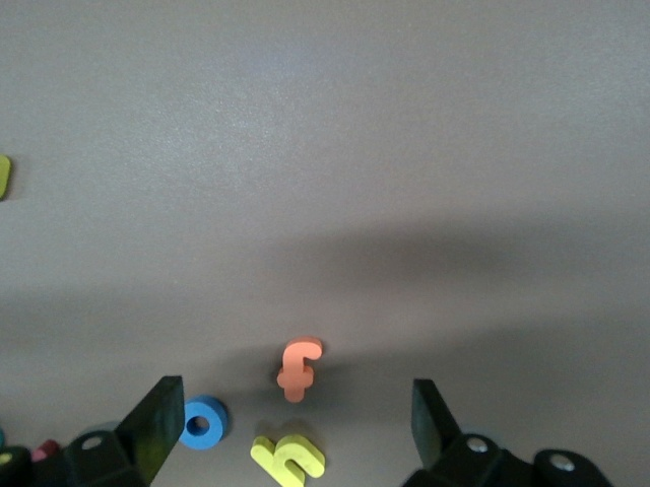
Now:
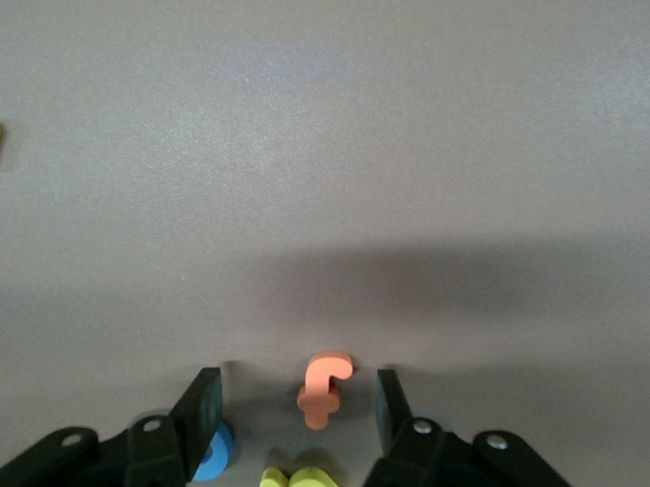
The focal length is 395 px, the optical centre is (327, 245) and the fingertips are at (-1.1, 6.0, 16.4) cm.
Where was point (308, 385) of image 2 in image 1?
[285, 366]
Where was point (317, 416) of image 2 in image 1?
[294, 391]
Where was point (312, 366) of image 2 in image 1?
[288, 350]
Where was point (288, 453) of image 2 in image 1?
[274, 423]
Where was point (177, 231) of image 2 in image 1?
[168, 242]
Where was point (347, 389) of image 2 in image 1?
[319, 367]
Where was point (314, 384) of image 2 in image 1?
[290, 364]
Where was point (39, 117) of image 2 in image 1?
[43, 150]
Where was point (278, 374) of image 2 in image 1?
[261, 357]
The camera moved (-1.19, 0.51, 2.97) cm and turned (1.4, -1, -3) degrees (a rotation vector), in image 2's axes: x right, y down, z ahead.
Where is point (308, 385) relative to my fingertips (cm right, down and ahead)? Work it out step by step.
Match in image 1: (285, 366)
Lens distortion: small
Corrected for the turn = (285, 366) rotated by (-1.4, 1, 3) degrees = (285, 374)
Disparity in x = 285 − 308 = -23 px
Pixels from centre = 285 − 327 = -42 px
Depth = (focal length × move right − pixels from centre × move ahead) ÷ disparity = (395 × (-1.19) − (-42) × 2.97) ÷ (-23) = (-470.05 − (-124.74)) ÷ (-23) = -345.31 ÷ (-23) = 15.0 cm
Right of the camera = (x − centre x) × depth ÷ focal length = (308 − 327) × 15.0 ÷ 395 = -0.7 cm
Down from the camera = (y − centre y) × depth ÷ focal length = (385 − 245) × 15.0 ÷ 395 = 5.3 cm
Offset = (right, down, depth) − fingertips = (-0.7, 5.3, 15.0) − (-1.1, 6.0, 16.4) = (0.4, -0.7, -1.4) cm
If I closed now, would that point be between the fingertips? yes
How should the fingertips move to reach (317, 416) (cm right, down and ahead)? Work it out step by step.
Match in image 1: (294, 391)
Lens distortion: small
Corrected for the turn = (294, 391) rotated by (-1.4, 1, 3) degrees = (293, 400)
Disparity in x = 293 − 317 = -24 px
Pixels from centre = 293 − 327 = -34 px
Depth = (focal length × move right − pixels from centre × move ahead) ÷ disparity = (395 × (-1.19) − (-34) × 2.97) ÷ (-24) = (-470.05 − (-100.98)) ÷ (-24) = -369.07 ÷ (-24) = 15.4 cm
Right of the camera = (x − centre x) × depth ÷ focal length = (317 − 327) × 15.4 ÷ 395 = -0.4 cm
Down from the camera = (y − centre y) × depth ÷ focal length = (416 − 245) × 15.4 ÷ 395 = 6.7 cm
Offset = (right, down, depth) − fingertips = (-0.4, 6.7, 15.4) − (-1.1, 6.0, 16.4) = (0.7, 0.7, -1.0) cm
If I closed now, would that point be between the fingertips? yes
